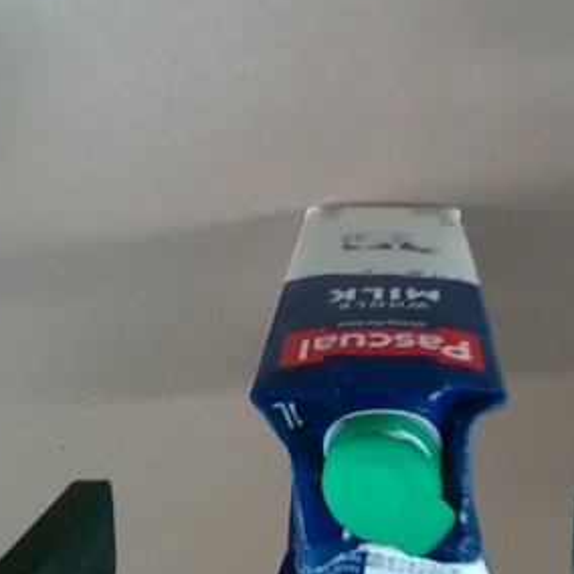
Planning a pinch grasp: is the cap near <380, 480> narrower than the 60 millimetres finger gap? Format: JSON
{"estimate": true}
